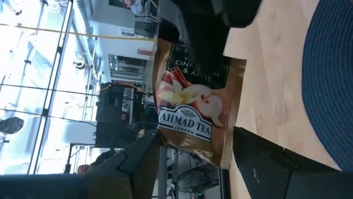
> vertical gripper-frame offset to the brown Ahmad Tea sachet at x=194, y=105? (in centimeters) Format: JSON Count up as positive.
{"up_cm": 1.6}
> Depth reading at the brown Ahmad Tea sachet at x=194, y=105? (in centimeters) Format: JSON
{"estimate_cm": 10.8}
